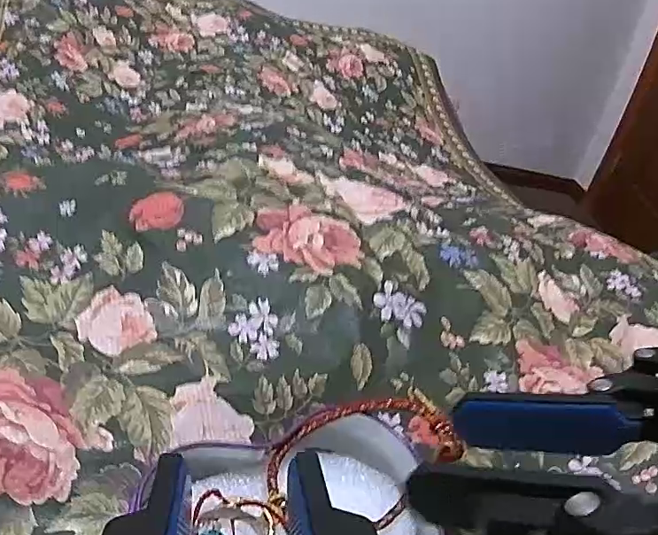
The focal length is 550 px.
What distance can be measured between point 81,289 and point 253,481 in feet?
0.402

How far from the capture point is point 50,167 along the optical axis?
11.30 inches

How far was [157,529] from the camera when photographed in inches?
3.25

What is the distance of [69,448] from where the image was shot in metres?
0.164

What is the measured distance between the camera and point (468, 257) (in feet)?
1.044

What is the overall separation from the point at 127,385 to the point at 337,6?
1.569 meters

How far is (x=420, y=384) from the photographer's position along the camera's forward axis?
0.248 meters

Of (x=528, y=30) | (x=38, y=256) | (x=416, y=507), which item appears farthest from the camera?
(x=528, y=30)

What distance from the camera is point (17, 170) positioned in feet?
0.916

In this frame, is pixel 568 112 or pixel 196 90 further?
pixel 568 112

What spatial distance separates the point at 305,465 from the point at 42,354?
0.448 ft

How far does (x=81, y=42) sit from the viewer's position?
0.557 metres

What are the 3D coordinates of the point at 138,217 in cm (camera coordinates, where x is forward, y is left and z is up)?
(26.1, 9.4, 2.7)

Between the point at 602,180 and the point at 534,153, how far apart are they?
1.137 feet

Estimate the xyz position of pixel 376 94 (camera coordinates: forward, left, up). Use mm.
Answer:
(786, -76, 258)

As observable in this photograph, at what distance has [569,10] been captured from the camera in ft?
5.775

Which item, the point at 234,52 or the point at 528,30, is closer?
the point at 234,52
